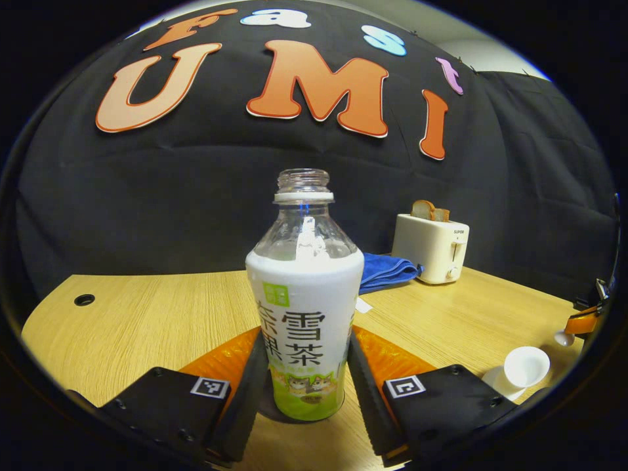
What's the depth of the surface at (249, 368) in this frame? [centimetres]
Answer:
8.4
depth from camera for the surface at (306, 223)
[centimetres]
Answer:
10.1
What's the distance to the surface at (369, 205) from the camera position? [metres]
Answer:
0.561
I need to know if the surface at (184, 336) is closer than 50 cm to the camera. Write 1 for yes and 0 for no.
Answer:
1
